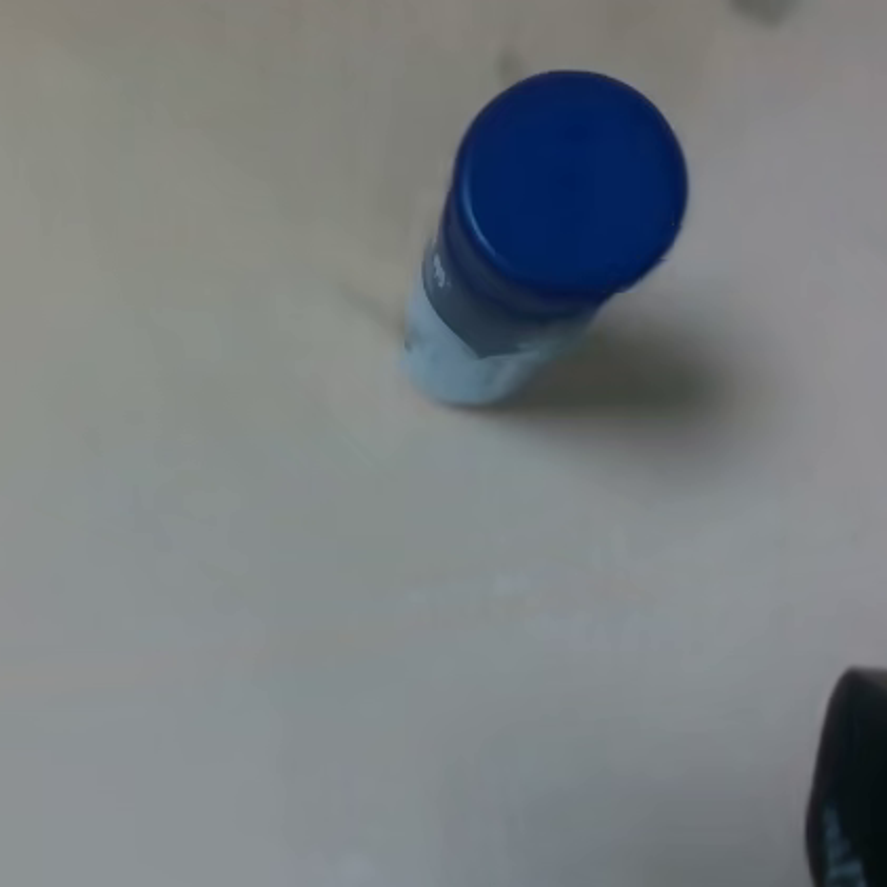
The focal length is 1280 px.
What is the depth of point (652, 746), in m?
0.43
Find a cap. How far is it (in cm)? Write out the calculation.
Pixel: (567, 203)
Edge pixels: (542, 314), (594, 75)
Span in pixels = sqrt((594 - 542)^2 + (314 - 75)^2) = 245 px
Real span ≈ 5.2 cm
Depth = focal length * real span / span in pixels = 1280 * 5.2 / 245 = 27.2 cm
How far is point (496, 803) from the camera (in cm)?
42.9
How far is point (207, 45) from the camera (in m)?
0.47
